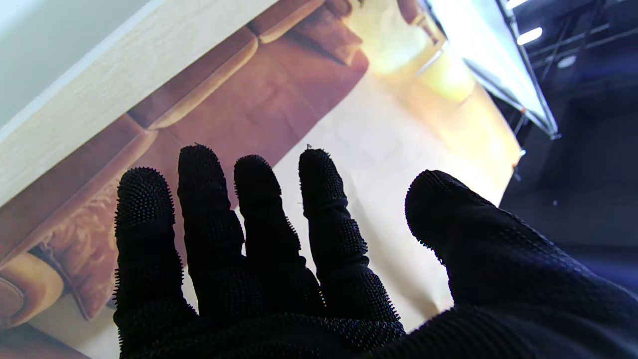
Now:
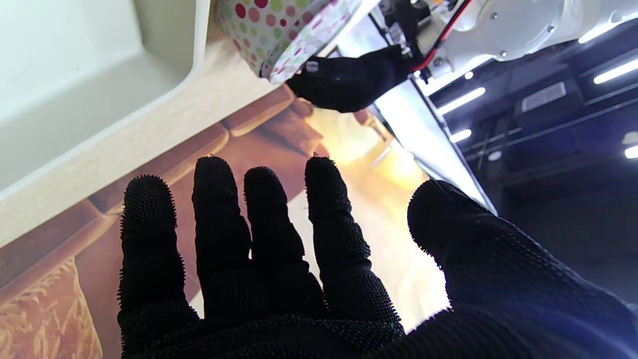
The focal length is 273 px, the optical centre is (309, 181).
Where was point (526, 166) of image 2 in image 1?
[604, 75]
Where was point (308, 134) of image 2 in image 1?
[346, 38]
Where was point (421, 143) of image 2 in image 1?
[479, 47]
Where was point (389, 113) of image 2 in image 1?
[441, 11]
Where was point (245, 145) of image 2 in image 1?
[276, 54]
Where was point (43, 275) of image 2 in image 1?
[104, 185]
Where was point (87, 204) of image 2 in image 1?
[128, 119]
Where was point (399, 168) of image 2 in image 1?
[449, 78]
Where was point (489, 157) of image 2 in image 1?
[559, 64]
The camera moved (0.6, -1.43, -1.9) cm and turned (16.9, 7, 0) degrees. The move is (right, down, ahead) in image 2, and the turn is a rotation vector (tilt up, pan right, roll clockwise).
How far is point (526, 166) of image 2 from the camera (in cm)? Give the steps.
Match in image 1: (604, 75)
Lens distortion: too large to triangulate
Estimated depth ≈ 285.2 cm
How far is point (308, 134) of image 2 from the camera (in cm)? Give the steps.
Match in image 1: (346, 38)
Lens distortion: small
Without the rotation = (346, 38) rotated by (-16.9, -7, 0) degrees = (310, 130)
Parallax in y = 130 - 134 = -4 px, too small to triangulate
Estimated depth ≈ 102.1 cm
